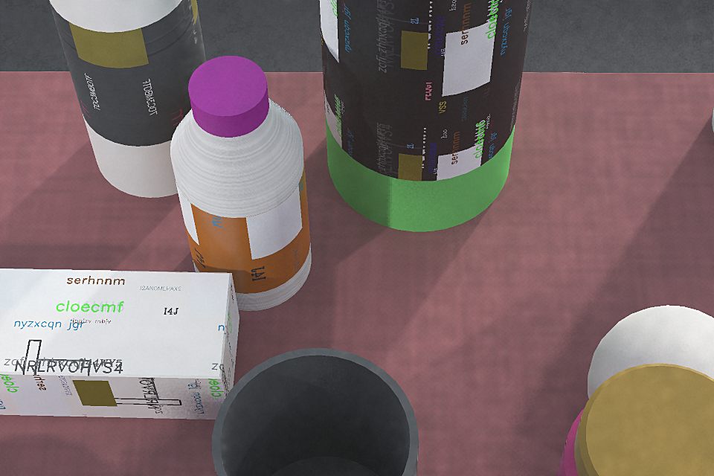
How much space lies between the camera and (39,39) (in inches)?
64.02

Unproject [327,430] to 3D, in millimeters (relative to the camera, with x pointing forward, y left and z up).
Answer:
(525, 12, -77)

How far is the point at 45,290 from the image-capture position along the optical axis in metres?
0.551

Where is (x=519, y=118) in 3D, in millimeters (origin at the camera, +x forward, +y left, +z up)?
(649, -80, 59)

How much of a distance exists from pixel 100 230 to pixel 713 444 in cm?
31.5

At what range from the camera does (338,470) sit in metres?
0.543

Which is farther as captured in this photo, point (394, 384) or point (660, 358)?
point (660, 358)

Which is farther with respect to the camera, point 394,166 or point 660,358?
point 394,166

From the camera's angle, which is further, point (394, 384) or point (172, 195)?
point (172, 195)

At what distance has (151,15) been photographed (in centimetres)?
52.8

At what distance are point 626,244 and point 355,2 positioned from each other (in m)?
0.188

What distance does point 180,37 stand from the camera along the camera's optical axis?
0.550m

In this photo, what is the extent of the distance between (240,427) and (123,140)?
0.167 m

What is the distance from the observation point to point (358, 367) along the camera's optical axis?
473mm

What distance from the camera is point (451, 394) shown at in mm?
566

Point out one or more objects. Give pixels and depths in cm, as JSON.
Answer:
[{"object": "bottle", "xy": [242, 184], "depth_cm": 51.5}]

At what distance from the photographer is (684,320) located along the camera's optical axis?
0.513m

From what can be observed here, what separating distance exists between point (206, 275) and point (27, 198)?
0.122m
